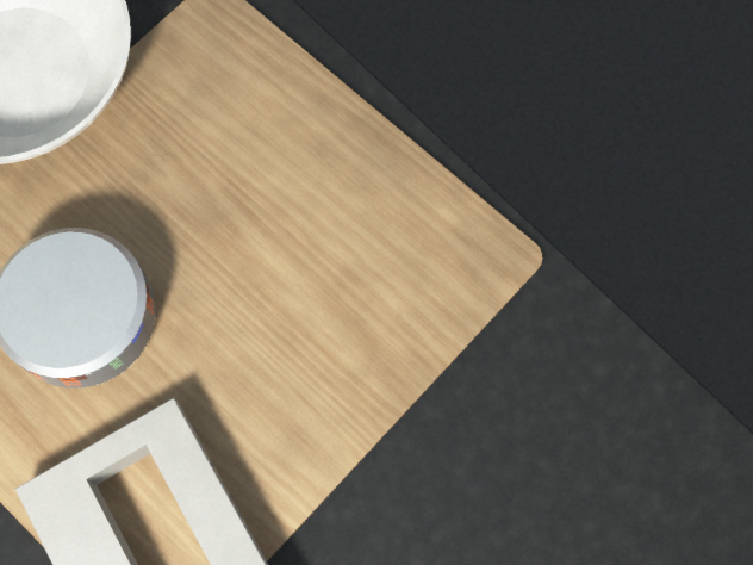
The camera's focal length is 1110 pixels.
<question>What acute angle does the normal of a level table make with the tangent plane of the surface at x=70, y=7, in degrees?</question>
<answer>51 deg</answer>
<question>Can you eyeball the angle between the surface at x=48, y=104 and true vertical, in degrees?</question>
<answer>90 deg</answer>
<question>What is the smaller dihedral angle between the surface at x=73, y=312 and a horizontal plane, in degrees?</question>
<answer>0 deg</answer>
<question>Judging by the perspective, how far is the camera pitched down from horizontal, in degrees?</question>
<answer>72 deg</answer>
